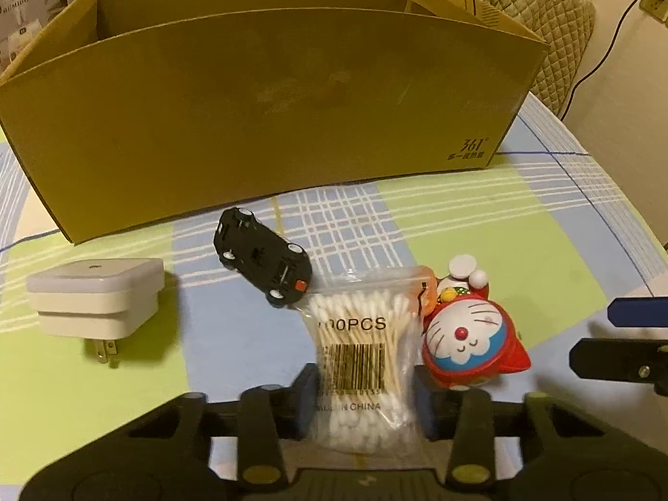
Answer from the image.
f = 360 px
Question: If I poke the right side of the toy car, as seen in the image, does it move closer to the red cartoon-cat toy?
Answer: no

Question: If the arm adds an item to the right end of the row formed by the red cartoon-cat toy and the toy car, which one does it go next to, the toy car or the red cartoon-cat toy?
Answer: the red cartoon-cat toy

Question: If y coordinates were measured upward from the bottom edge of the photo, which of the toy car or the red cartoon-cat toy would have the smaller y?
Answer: the red cartoon-cat toy

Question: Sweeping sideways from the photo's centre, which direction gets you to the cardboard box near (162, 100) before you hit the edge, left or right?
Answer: left

